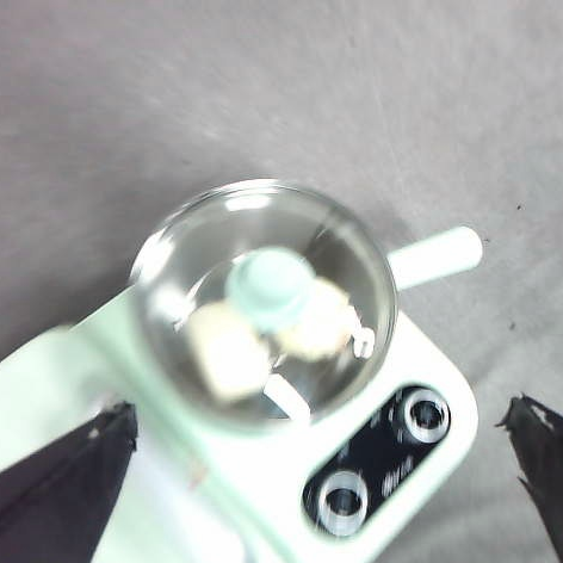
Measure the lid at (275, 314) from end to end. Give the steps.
True size ~ 14.9 cm
Edge pixels: (198, 198), (335, 405)
Size in the image = sqrt((335 - 198)**2 + (405 - 198)**2) = 248 px
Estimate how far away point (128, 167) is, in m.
0.49
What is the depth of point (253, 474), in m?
0.37
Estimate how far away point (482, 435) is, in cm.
46.5
